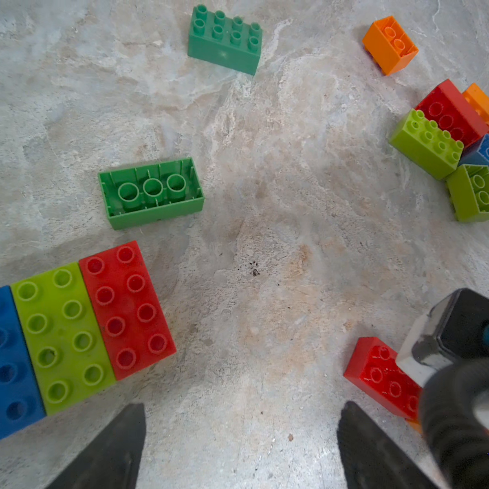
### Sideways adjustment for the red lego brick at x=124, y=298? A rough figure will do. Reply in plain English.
6 centimeters left, roughly.

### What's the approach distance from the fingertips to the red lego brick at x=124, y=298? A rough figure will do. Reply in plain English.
6 centimeters forward.

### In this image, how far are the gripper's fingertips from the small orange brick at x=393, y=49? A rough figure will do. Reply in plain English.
It's 34 centimeters.

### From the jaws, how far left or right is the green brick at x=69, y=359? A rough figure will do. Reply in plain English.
That's 8 centimeters left.

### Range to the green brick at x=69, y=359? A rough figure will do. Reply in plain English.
That's 13 centimeters.

